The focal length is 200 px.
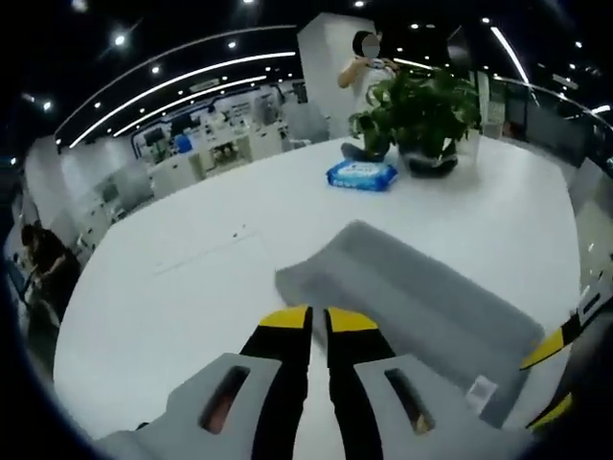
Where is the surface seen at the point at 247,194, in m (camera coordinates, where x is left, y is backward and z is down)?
(0.204, -0.595, -0.088)

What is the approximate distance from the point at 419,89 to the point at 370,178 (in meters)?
0.28

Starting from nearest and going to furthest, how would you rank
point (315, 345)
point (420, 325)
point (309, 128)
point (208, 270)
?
point (420, 325) < point (315, 345) < point (208, 270) < point (309, 128)

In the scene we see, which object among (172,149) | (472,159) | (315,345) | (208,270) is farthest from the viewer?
(172,149)

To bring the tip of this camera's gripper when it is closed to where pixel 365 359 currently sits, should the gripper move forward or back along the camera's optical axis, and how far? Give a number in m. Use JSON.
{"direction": "back", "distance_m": 0.061}

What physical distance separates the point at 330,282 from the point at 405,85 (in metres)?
0.51

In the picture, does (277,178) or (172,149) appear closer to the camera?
(277,178)

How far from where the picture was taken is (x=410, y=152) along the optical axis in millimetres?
464

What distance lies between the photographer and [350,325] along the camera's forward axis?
9.0 cm

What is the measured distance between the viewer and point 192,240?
0.42 meters

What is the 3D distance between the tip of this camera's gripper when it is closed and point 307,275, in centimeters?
15.8

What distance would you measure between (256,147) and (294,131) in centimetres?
64.8

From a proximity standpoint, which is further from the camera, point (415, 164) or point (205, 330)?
point (415, 164)

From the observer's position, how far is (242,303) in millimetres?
261

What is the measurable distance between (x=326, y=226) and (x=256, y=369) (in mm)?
338

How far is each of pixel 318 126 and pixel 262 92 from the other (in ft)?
13.17

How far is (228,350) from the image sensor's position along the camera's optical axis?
0.647 feet

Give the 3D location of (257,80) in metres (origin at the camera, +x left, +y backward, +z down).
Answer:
(1.623, -4.580, -4.016)

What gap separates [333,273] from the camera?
271 mm

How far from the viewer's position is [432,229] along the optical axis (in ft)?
1.08

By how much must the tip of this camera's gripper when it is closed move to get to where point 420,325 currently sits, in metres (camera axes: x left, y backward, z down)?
(-0.115, -0.049, 0.057)

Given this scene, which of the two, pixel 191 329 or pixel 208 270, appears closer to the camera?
pixel 191 329

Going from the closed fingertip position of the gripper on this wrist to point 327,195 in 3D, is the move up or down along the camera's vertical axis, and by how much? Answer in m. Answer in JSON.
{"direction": "up", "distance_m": 0.120}

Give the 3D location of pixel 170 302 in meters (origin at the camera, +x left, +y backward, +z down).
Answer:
(0.246, -0.266, 0.136)

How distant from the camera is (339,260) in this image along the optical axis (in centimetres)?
28.9

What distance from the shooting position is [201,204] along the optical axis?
1.963 ft

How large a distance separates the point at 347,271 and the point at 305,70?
14.318 feet
